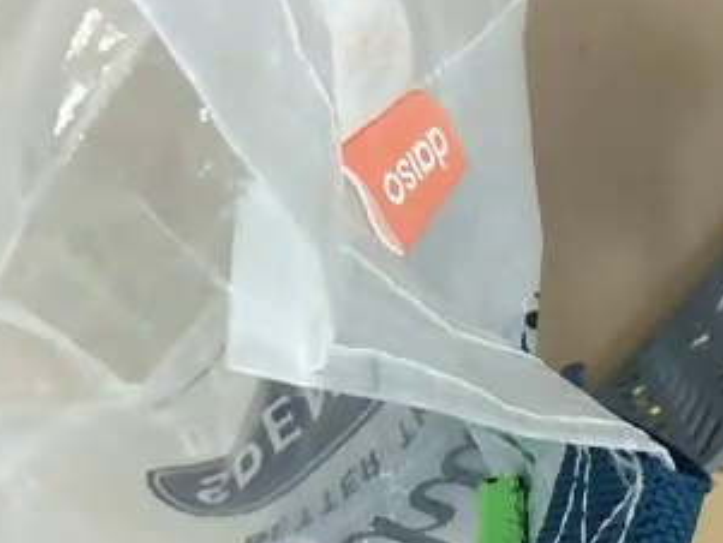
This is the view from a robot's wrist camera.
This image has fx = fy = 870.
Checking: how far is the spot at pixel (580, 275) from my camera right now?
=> 34.3 cm
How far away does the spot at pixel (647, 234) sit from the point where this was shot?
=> 33.6 cm
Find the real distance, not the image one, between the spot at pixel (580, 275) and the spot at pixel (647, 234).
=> 3.2 cm
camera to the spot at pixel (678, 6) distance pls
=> 31.8 cm
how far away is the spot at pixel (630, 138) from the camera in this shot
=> 33.0 cm
